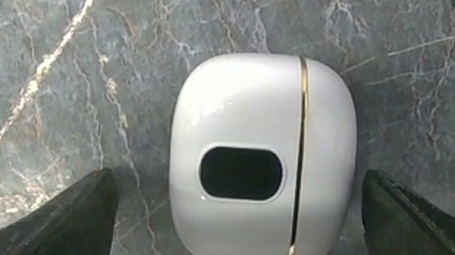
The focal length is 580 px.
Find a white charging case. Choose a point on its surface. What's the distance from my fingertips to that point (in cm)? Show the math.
Where the fingertips would meet: at (237, 188), depth: about 14.9 cm
White charging case: at (263, 142), depth: about 13.1 cm
Ahead = object depth - fingertip depth = 13.1 - 14.9 = -1.8 cm
Right of the fingertips: about 0.6 cm
Down from the fingertips: about -1.3 cm
Straight-line distance = sqrt(ahead^2 + right^2 + down^2) = sqrt((-1.8)^2 + 0.6^2 + (-1.3)^2) = 2.3 cm
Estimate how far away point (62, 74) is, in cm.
14.9
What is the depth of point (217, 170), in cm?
13.2
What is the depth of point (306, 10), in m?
0.15
